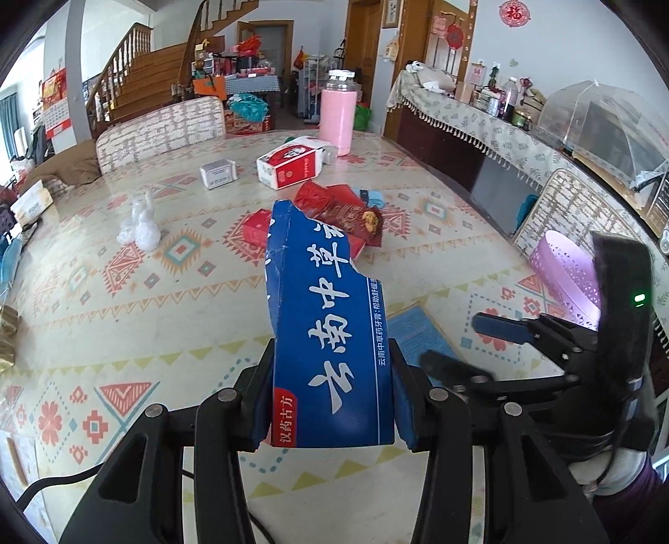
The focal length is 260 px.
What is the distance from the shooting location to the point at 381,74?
2.218 metres

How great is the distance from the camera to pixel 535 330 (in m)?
0.154

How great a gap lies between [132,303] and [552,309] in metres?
0.526

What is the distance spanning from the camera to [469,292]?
268mm

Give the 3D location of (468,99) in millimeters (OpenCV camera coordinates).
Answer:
(750, -989, 1021)

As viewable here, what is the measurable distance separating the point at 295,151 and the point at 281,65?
4.997m

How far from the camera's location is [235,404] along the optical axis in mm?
70

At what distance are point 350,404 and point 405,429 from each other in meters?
0.023

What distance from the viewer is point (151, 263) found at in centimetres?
26.2

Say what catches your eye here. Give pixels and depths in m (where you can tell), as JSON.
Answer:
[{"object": "small white box", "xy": [218, 174], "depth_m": 0.372}, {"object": "red-and-white carton", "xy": [289, 168], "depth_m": 0.365}, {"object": "torn blue toothpaste box", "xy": [326, 327], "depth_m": 0.098}, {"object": "purple basket", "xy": [565, 276]}, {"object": "pink flask", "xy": [338, 113], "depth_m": 0.425}, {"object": "clear plastic bag", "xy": [143, 223]}]

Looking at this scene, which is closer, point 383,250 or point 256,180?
point 383,250

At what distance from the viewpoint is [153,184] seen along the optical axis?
0.404m

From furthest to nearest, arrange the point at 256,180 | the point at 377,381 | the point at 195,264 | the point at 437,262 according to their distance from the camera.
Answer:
1. the point at 256,180
2. the point at 437,262
3. the point at 195,264
4. the point at 377,381

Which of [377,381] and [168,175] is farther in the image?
[168,175]

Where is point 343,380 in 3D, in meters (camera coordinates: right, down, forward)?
(0.004, 0.037, 0.089)

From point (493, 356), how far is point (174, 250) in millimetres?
382

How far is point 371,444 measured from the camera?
81 millimetres

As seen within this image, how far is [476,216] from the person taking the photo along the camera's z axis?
39.0cm
